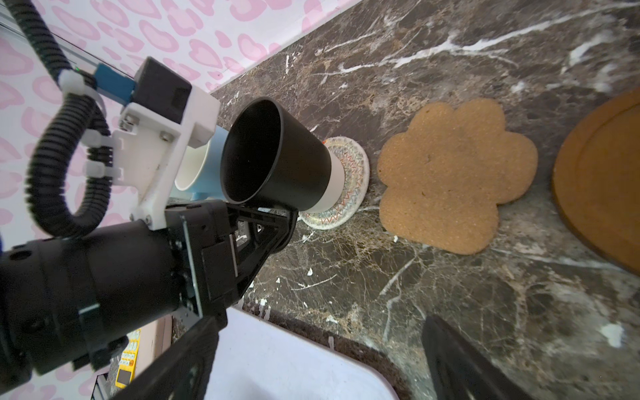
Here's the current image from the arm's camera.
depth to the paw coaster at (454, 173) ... 18.5 centimeters
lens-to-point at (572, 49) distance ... 16.2 centimeters
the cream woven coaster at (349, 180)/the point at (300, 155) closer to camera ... the point at (300, 155)
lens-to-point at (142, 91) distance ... 12.6 centimeters
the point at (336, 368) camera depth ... 20.8 centimeters
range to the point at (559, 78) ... 16.3 centimeters
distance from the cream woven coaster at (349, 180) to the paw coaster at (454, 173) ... 9.8 centimeters
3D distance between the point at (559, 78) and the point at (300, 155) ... 19.7 centimeters
